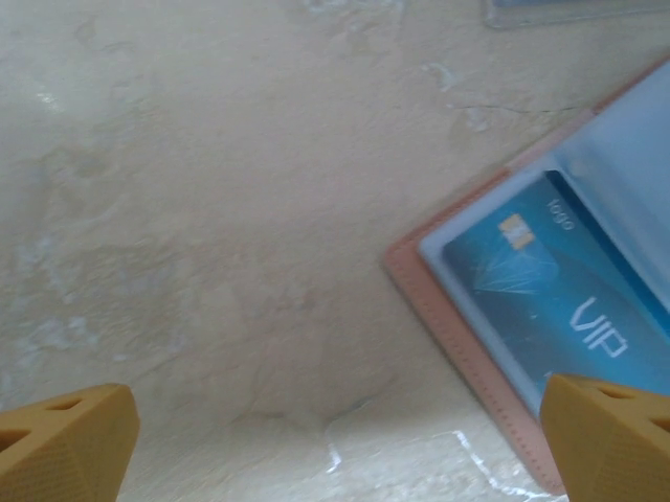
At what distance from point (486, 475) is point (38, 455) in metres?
0.14

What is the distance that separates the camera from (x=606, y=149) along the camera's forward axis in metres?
0.15

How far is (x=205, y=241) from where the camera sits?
0.15 m

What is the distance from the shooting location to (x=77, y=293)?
0.496 feet

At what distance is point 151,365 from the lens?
14.8 cm

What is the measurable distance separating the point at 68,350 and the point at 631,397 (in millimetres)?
170

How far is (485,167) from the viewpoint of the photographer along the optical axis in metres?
0.16

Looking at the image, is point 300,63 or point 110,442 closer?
point 110,442

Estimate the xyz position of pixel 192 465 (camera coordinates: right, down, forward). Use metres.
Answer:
(-0.049, 0.077, 0.144)

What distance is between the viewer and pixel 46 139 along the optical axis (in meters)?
0.16

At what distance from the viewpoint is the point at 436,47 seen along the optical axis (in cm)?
16.4

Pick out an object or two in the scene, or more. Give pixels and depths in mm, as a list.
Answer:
- card holder (472, 314): 145 mm

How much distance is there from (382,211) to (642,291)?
0.10 m

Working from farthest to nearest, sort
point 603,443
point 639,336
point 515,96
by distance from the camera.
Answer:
point 515,96 > point 639,336 > point 603,443

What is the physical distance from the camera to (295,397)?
0.481ft

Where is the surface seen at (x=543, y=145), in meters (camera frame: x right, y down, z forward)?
(0.084, -0.040, 0.159)

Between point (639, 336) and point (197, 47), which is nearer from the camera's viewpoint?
point (639, 336)

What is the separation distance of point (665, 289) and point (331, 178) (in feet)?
0.41
